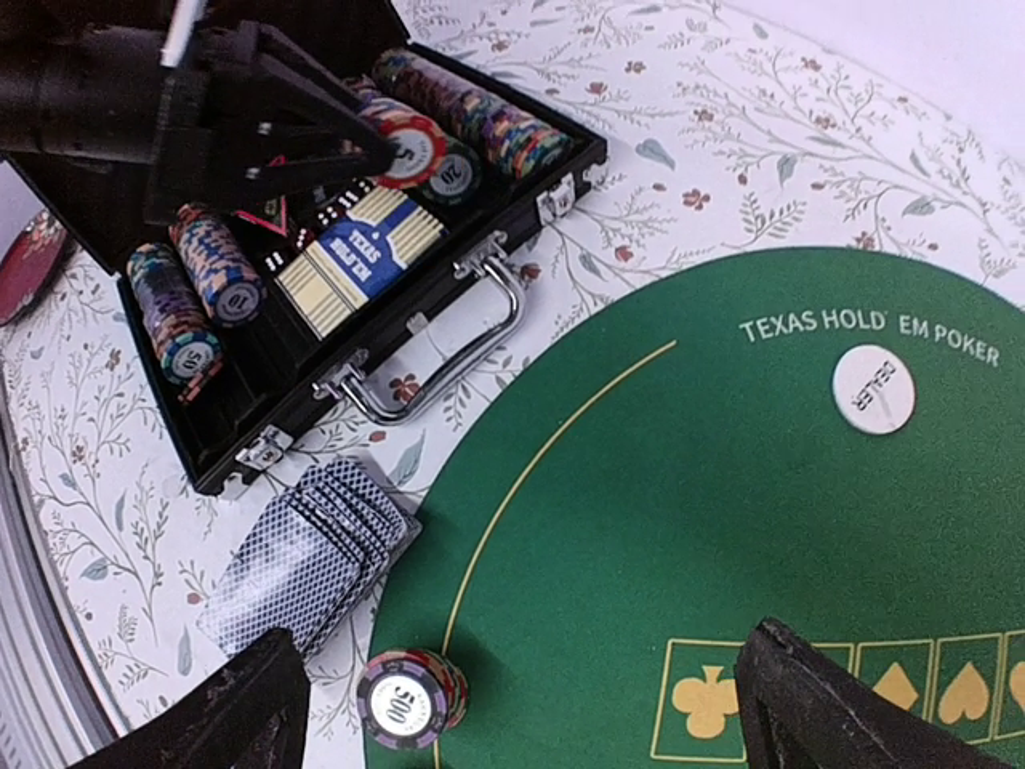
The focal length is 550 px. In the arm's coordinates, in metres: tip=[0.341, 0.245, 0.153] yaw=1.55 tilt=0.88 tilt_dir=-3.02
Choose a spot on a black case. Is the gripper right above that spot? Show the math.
Black case: pixel (279, 393)
Spot straight below the gripper: (573, 633)
Offset right in the image: about -0.138 m
Offset up in the image: about 0.111 m
Image right, in the arm's axes = (cos(yaw), sin(yaw)) = (cos(1.55), sin(1.55)) = (0.021, 1.000)
Image up, in the arm's axes = (-sin(yaw), cos(yaw)) = (-1.000, 0.021)
Move = offset right * image right + offset up * image up = -0.138 * (0.021, 1.000) + 0.111 * (-1.000, 0.021) = (-0.114, -0.136) m
Target = tip + move = (0.341, 0.245) + (-0.114, -0.136) = (0.227, 0.109) m
Distance to move = sqrt((-0.114)^2 + (-0.136)^2) = 0.177 m
Lined up (within 0.02 m)? 0.177 >= 0.02, so no
